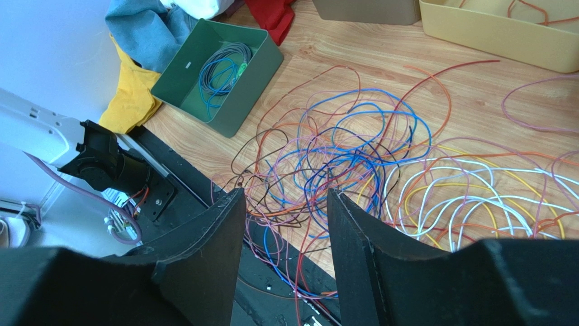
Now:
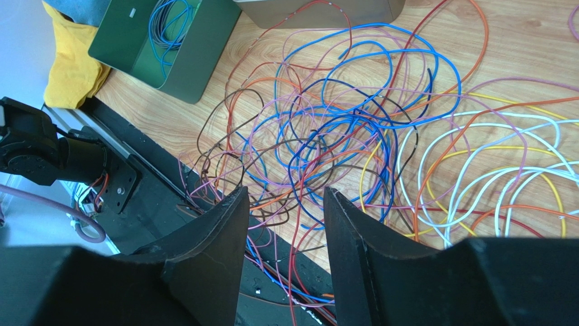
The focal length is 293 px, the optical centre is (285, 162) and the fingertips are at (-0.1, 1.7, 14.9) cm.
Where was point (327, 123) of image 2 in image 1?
[334, 158]
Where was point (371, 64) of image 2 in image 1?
[369, 120]
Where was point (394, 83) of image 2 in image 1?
[385, 134]
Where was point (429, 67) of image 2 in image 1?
[410, 125]
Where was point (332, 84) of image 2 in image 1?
[340, 131]
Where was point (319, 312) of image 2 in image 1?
[318, 305]
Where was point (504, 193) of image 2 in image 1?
[455, 215]
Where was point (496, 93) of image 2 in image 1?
[456, 146]
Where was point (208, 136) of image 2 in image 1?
[239, 164]
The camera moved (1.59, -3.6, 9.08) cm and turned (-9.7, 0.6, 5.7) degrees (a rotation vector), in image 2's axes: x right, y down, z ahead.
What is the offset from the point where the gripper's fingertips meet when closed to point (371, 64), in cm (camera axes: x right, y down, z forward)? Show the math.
Same point in image 1: (369, 120)
Lens distortion: small
Corrected for the turn = (369, 120) rotated by (9.7, -0.6, -5.7) degrees = (362, 59)
Parallax in x = 362 - 371 = -9 px, too small to triangulate
Depth ≈ 28.5 cm
Right of the camera = (x - centre x) × depth / focal length = (371 - 285) × 28.5 / 293 = 8.4 cm
Down from the camera = (y - centre y) × depth / focal length = (64 - 162) × 28.5 / 293 = -9.5 cm
Offset = (right, down, depth) - fingertips = (8.4, -9.5, 28.5) - (-0.1, 1.7, 14.9) = (8.5, -11.2, 13.6) cm
Would the fingertips close on that exact spot? no
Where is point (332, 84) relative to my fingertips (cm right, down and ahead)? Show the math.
Same point in image 1: (340, 131)
Lens distortion: small, but there's too little parallax to triangulate reliably
Depth ≈ 30.2 cm
Right of the camera = (x - centre x) × depth / focal length = (332 - 285) × 30.2 / 293 = 4.8 cm
Down from the camera = (y - centre y) × depth / focal length = (84 - 162) × 30.2 / 293 = -8.0 cm
Offset = (right, down, depth) - fingertips = (4.8, -8.0, 30.2) - (-0.1, 1.7, 14.9) = (4.9, -9.7, 15.3) cm
Would the fingertips close on that exact spot? no
